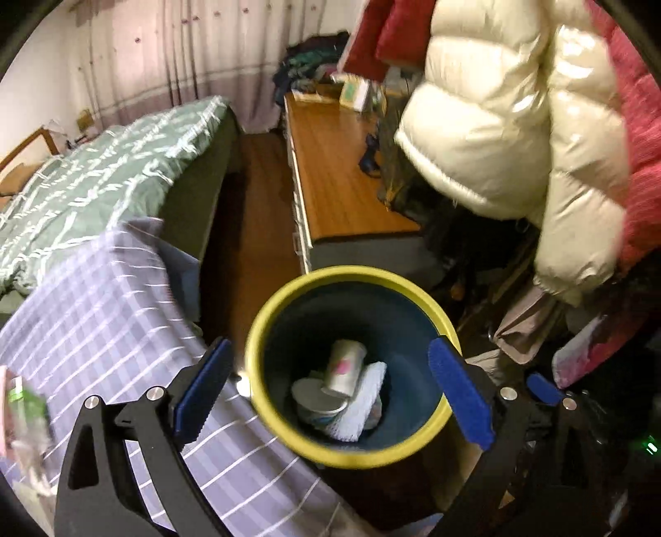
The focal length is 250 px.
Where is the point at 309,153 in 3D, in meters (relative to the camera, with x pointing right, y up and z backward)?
(-0.063, 0.405, -0.799)

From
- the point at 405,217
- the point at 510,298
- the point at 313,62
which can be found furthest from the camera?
the point at 313,62

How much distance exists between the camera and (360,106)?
117.2 centimetres

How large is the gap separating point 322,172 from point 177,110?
1.469m

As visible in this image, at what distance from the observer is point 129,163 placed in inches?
30.53

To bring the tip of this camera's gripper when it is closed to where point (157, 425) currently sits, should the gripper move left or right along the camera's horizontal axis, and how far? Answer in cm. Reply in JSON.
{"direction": "left", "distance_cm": 4.8}

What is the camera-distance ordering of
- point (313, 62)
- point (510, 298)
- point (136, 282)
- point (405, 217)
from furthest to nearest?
point (313, 62)
point (405, 217)
point (510, 298)
point (136, 282)

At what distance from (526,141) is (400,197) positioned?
39.2 cm

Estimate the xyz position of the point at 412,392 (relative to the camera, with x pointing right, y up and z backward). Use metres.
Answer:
(0.120, -0.171, -0.319)

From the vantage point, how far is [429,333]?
0.294m

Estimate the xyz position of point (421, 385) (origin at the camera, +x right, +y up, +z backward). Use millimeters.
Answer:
(125, -152, -301)

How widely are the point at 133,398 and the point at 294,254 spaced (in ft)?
3.963

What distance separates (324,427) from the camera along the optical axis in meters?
0.339

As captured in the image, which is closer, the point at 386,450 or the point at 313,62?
the point at 386,450

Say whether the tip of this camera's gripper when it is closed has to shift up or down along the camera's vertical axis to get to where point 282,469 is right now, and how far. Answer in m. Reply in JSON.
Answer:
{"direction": "down", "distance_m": 0.119}

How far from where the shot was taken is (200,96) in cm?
187.3

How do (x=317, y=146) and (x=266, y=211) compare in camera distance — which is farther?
(x=266, y=211)

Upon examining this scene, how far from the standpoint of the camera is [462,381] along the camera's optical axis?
0.249 ft

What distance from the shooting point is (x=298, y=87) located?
4.780 ft

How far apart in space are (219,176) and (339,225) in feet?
3.363

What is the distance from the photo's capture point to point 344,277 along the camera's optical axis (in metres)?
0.318

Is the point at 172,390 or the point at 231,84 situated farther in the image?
the point at 231,84

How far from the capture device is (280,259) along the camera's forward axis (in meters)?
1.321

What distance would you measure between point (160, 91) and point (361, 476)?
331.9 centimetres

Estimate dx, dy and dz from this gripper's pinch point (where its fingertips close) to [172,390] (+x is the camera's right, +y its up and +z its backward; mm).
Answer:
(-52, -5, 63)

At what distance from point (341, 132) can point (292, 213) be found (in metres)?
0.703

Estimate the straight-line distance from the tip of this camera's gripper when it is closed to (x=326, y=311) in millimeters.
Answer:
210
